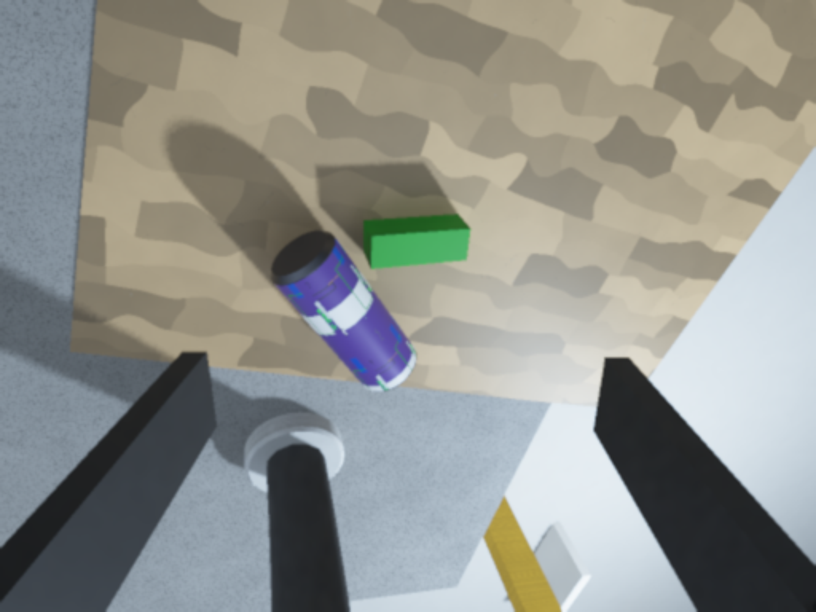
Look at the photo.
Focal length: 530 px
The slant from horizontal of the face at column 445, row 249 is 0°.
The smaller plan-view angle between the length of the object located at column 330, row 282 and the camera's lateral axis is 62°.
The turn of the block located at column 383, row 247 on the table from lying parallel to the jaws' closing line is 2°.
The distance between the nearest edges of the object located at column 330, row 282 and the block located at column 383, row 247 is 0.8 centimeters.
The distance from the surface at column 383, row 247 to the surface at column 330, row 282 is 4.9 centimeters.
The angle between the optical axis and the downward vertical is 37°.
